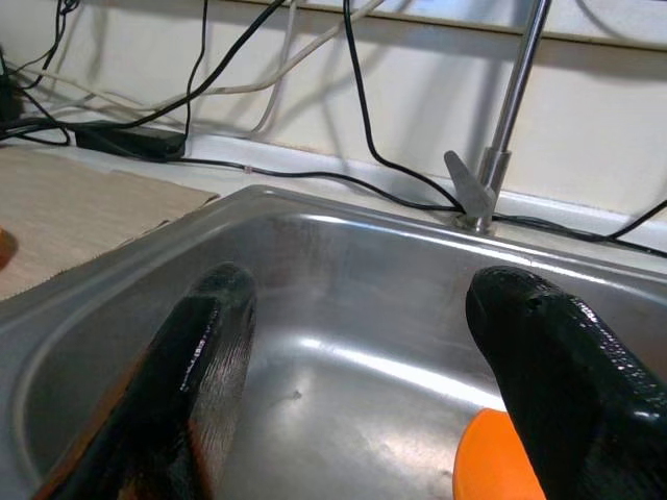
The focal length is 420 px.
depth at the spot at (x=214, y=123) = 572 mm
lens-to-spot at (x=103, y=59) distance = 583 mm
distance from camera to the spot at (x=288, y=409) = 424 mm
